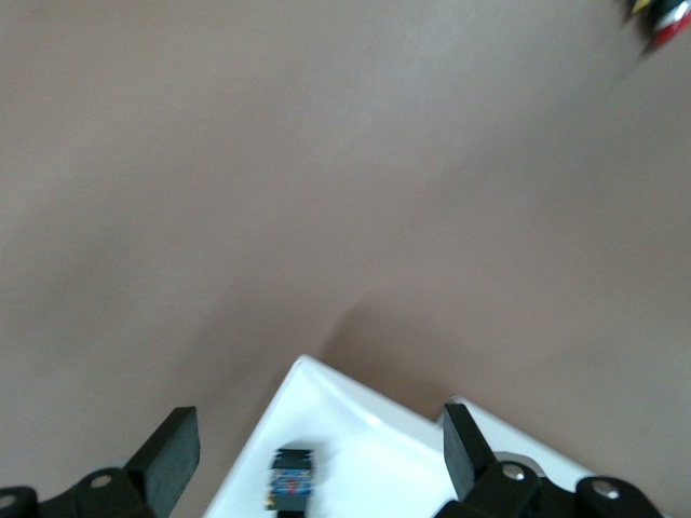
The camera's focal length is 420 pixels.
The spot at pixel (44, 124) nearer to the lens than the spot at pixel (622, 372)?

yes

Estimate the distance between the camera and the spot at pixel (113, 107). Answer in a sentence.

From where the picture was taken, the spot at pixel (113, 107) is about 0.393 m away.

Tell me the distance from the viewpoint to the spot at pixel (206, 141). Answer in a sentence.

From where the picture was taken, the spot at pixel (206, 141) is about 0.401 m away.

Depth estimate for the spot at pixel (85, 447), please. Answer in a sentence.

The range from the camera to the spot at pixel (85, 447) is 0.443 m.

